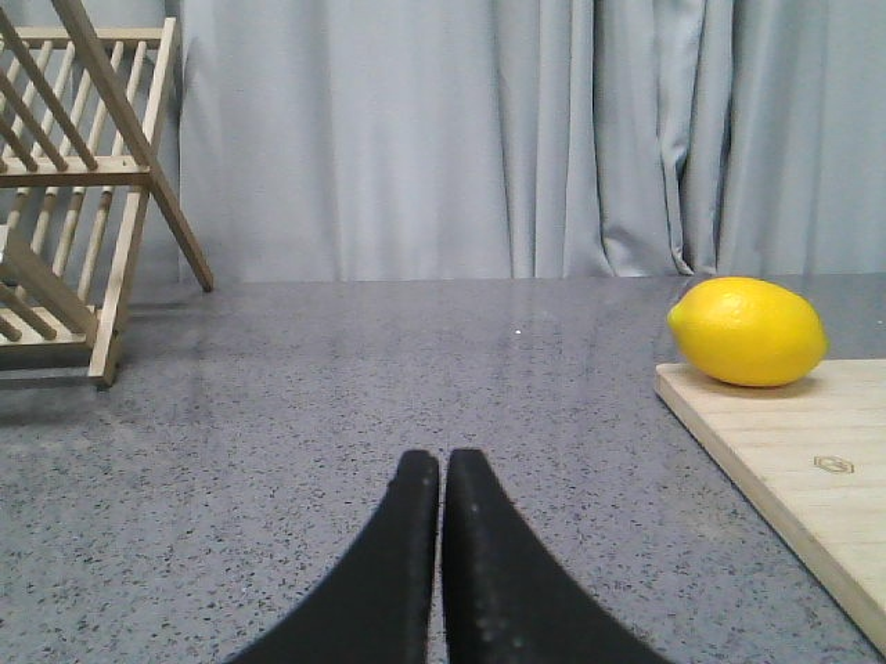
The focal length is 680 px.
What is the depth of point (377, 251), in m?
0.777
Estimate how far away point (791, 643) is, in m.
0.241
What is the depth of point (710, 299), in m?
0.400
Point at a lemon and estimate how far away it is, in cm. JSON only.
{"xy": [745, 331], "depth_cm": 38.4}
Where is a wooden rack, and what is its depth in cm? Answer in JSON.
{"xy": [72, 76], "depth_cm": 68.3}
